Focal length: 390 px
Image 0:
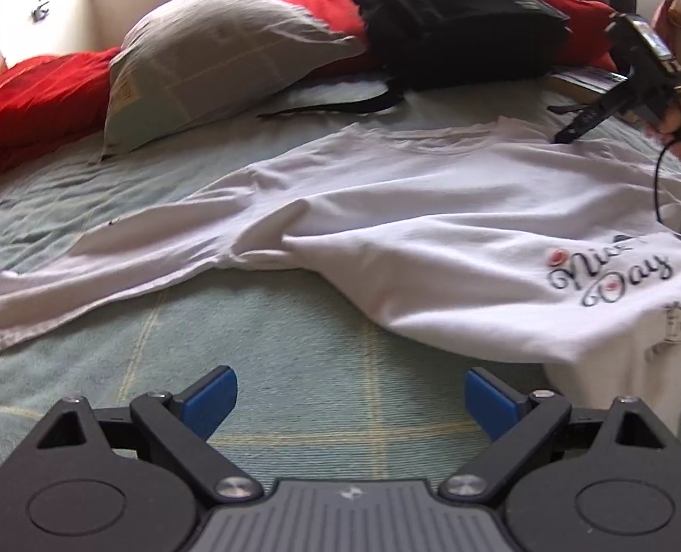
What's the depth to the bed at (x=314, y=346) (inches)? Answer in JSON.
{"result_in": 9.1}

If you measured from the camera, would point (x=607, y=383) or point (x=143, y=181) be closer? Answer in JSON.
{"result": "point (x=607, y=383)"}

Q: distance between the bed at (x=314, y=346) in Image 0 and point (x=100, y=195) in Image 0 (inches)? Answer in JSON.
{"result_in": 15.1}

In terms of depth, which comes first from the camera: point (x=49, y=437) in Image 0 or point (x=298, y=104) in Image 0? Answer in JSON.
{"result": "point (x=49, y=437) in Image 0"}

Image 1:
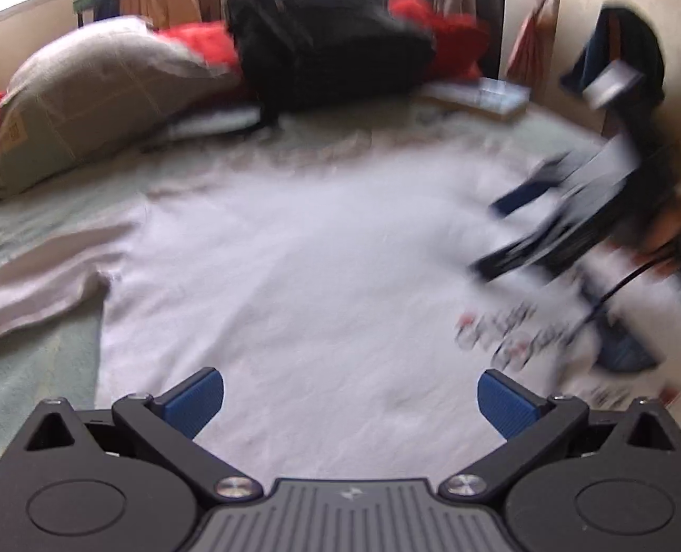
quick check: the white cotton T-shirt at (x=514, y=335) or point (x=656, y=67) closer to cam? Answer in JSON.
{"result": "white cotton T-shirt at (x=514, y=335)"}

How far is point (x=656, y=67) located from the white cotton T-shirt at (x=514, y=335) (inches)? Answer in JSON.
{"result_in": 53.2}

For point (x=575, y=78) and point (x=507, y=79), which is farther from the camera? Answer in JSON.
{"result": "point (x=507, y=79)"}

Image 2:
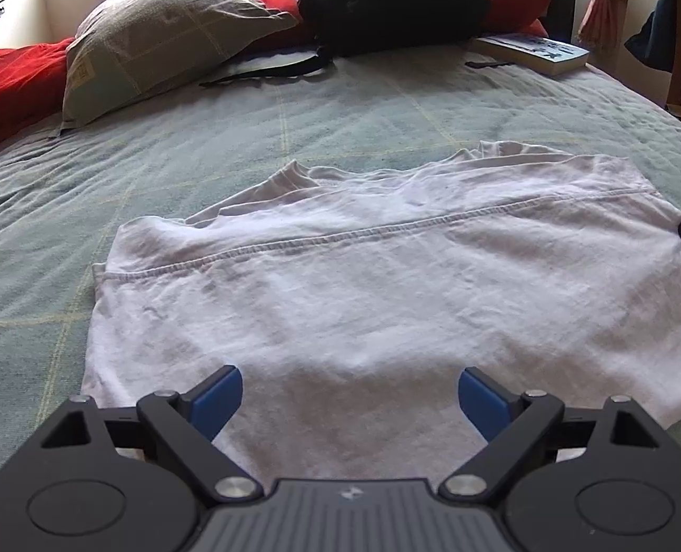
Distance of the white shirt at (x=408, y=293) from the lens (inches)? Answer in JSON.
{"result_in": 8.4}

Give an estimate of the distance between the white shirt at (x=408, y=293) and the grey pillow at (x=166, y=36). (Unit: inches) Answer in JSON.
{"result_in": 24.6}

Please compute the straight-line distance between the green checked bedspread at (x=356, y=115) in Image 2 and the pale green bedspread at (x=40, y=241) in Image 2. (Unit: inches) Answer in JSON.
{"result_in": 13.9}

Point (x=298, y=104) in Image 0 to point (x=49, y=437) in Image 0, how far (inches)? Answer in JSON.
{"result_in": 22.1}

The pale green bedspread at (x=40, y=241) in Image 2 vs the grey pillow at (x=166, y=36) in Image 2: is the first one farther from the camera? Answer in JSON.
{"result": false}

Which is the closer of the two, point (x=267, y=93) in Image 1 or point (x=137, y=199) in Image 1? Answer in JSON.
{"result": "point (x=137, y=199) in Image 1"}

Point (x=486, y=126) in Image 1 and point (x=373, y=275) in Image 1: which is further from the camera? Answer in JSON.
{"result": "point (x=486, y=126) in Image 1"}

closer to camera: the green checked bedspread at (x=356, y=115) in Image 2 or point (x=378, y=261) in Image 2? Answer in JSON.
{"result": "point (x=378, y=261) in Image 2"}

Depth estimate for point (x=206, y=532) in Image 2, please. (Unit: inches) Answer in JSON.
{"result_in": 1.9}

